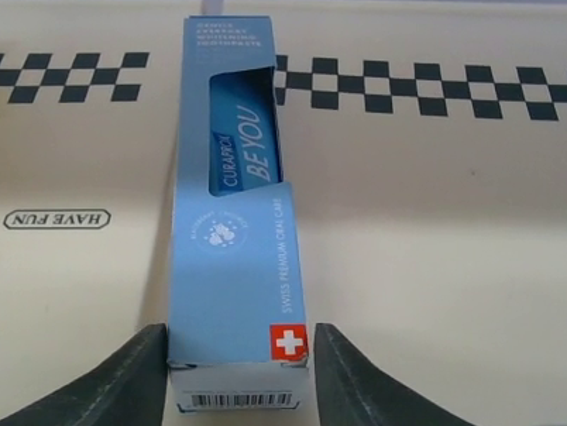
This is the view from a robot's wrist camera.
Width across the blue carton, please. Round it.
My estimate is 4cm.

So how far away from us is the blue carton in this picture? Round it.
The camera is 14cm from the blue carton.

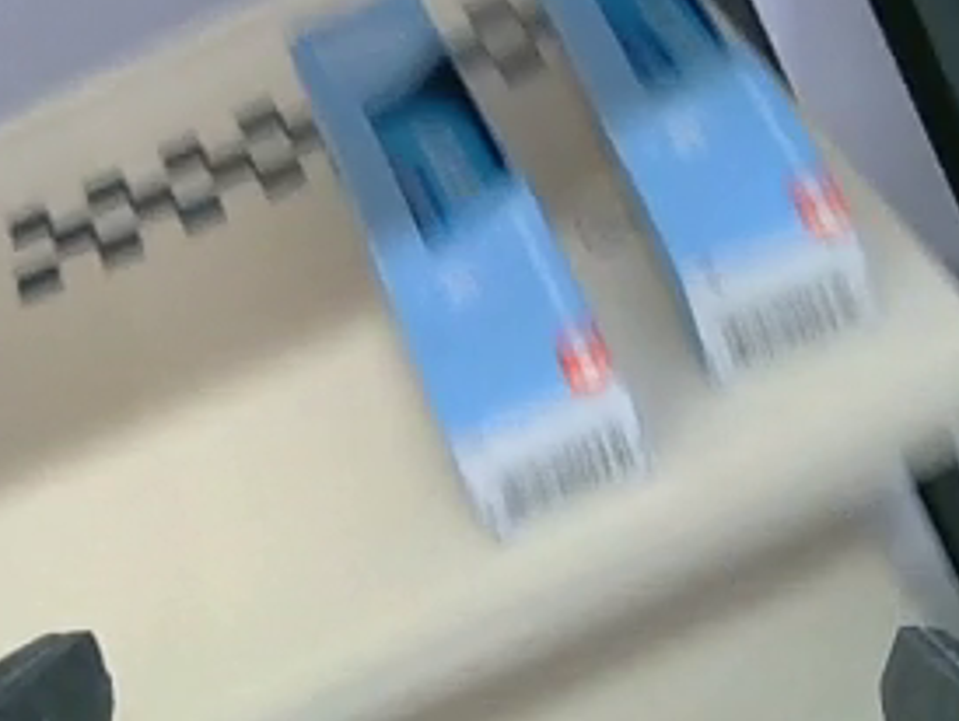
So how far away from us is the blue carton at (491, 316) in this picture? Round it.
The camera is 28cm from the blue carton at (491, 316).

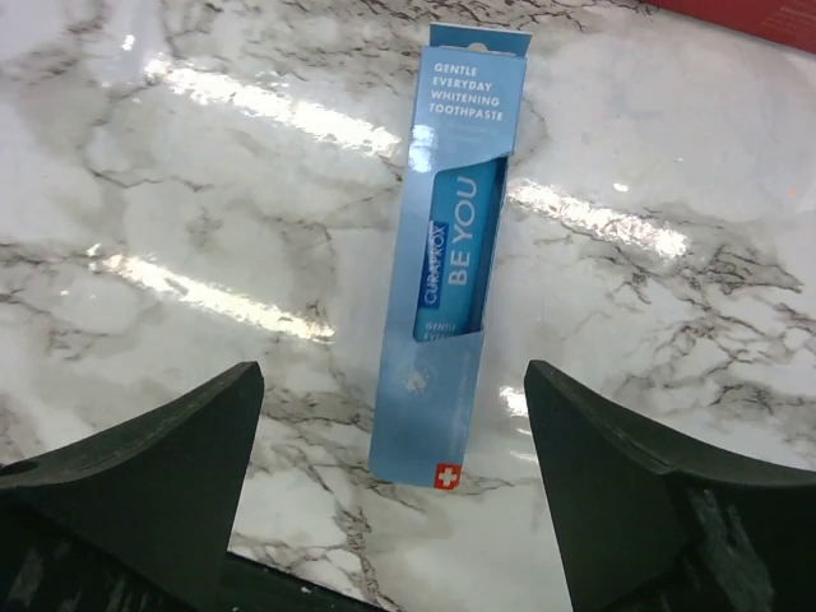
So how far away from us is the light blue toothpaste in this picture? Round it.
The camera is 18cm from the light blue toothpaste.

